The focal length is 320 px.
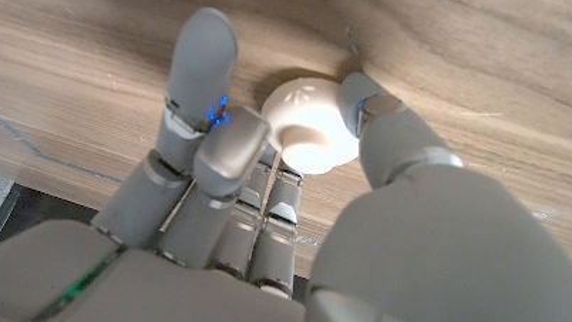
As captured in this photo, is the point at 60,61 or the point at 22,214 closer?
the point at 60,61

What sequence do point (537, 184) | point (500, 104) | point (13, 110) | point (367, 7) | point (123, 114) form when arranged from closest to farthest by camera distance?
point (367, 7)
point (500, 104)
point (537, 184)
point (123, 114)
point (13, 110)

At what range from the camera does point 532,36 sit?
4.33 inches

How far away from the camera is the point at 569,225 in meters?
0.197

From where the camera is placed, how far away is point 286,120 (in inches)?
5.30

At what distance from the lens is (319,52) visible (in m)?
0.132

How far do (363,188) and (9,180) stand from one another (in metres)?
0.667

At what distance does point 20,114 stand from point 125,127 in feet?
0.401

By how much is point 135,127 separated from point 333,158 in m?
0.159

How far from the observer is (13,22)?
0.522 ft

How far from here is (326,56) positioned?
0.133 meters

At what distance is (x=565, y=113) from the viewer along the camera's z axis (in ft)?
0.432

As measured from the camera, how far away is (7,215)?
566 millimetres

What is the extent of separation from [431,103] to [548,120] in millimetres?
41

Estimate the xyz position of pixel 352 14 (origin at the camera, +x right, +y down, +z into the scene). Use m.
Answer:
(0.021, -0.045, 0.117)

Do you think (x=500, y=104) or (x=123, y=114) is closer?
(x=500, y=104)

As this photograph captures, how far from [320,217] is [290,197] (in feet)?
0.487

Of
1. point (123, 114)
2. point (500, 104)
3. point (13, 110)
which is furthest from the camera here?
point (13, 110)

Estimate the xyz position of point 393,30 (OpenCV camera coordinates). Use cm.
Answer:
(3.6, -4.0, 11.8)

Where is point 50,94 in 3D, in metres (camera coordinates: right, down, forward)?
(-0.172, -0.044, 0.218)

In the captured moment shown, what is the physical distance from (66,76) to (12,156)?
31.2cm

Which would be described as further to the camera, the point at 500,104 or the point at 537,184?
the point at 537,184

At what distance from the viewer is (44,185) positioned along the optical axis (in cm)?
50.1
